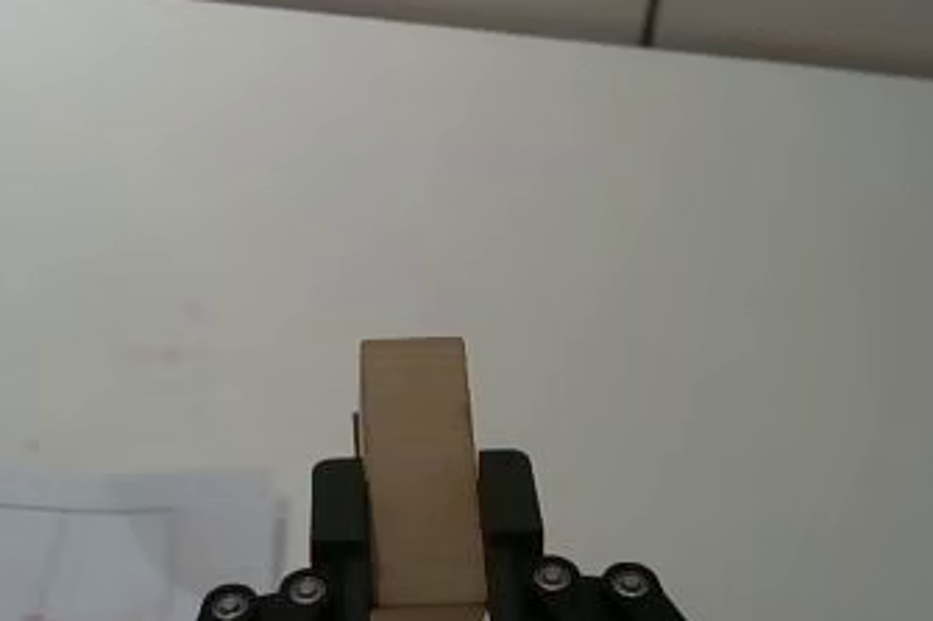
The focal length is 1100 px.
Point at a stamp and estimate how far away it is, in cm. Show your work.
Position in the image: (416, 483)
Opposite edges: (369, 499), (477, 492)
Span in pixels = sqrt((477 - 369)^2 + (499 - 492)^2) = 108 px
Real span: about 1.6 cm
Depth = focal length * real span / span in pixels = 1100 * 1.6 / 108 = 16.3 cm
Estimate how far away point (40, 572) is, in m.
0.30
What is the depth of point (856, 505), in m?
0.32
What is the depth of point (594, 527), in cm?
31.5
